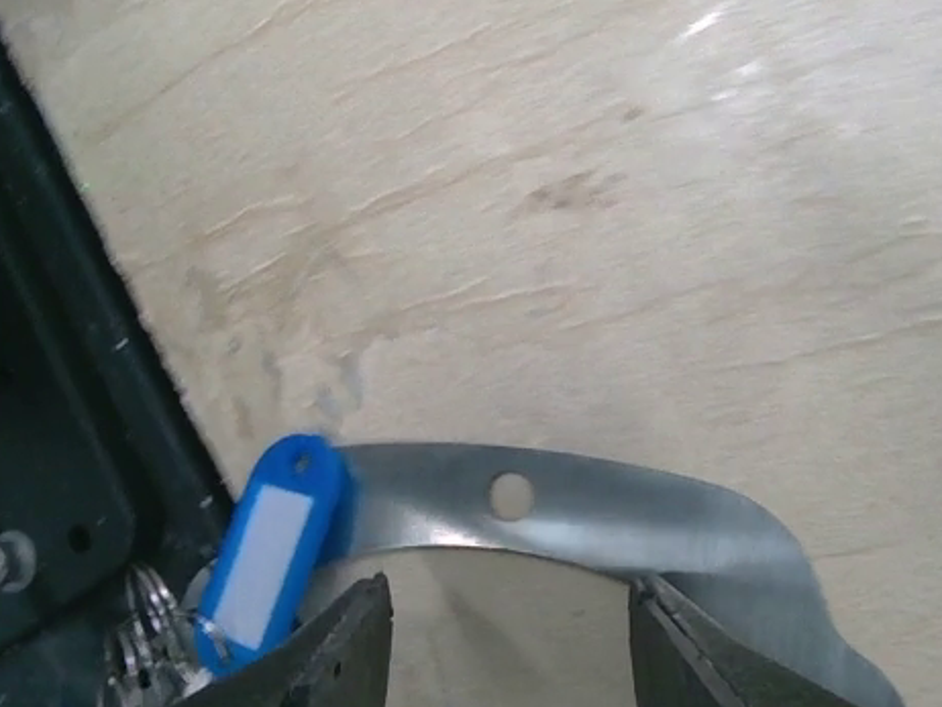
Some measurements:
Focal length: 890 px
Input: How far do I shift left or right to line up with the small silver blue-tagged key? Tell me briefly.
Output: Something like 1.7 inches to the left.
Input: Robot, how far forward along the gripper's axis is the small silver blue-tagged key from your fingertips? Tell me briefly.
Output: 1.0 inches forward.
